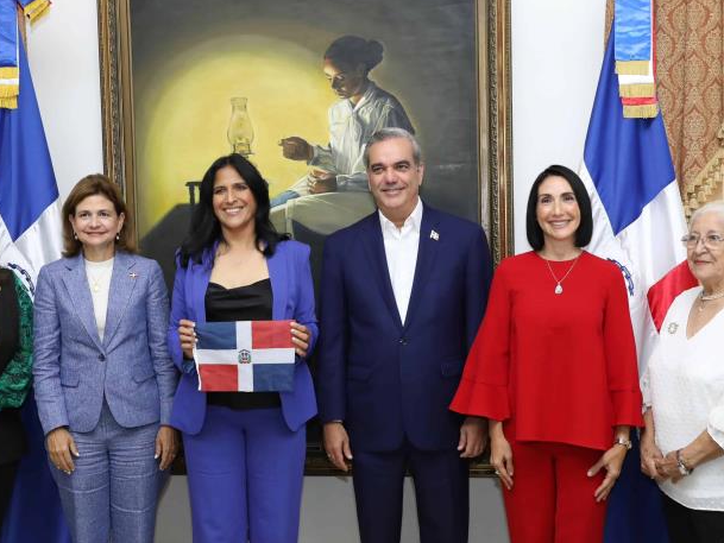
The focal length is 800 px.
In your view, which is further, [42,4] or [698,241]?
[42,4]

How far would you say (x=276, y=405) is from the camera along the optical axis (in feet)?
8.39

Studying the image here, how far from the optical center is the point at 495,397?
2506 mm

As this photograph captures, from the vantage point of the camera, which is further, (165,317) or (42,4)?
(42,4)

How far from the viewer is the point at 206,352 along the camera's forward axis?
247cm

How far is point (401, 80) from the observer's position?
133 inches

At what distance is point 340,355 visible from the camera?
2659mm

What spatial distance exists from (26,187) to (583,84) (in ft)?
7.82

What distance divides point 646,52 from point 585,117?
0.41 metres

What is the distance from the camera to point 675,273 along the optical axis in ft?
9.90

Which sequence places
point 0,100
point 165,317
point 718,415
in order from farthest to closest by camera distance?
1. point 0,100
2. point 165,317
3. point 718,415

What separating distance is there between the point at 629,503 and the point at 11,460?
2.28m

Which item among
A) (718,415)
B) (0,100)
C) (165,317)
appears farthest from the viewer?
(0,100)

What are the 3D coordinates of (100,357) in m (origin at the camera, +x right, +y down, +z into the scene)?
(-0.85, 0.28, 2.57)

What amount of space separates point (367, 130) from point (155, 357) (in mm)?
1364

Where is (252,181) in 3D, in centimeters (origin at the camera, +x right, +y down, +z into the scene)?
(-36, -30, 262)

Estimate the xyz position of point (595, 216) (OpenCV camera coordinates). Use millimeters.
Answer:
(911, -214, 3179)

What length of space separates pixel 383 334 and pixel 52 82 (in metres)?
2.04

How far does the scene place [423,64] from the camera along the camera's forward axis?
336 cm

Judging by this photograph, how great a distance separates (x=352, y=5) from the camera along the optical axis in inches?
133

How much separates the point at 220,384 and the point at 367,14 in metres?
1.76

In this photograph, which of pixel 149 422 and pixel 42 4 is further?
pixel 42 4

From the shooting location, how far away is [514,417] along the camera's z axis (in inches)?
99.0
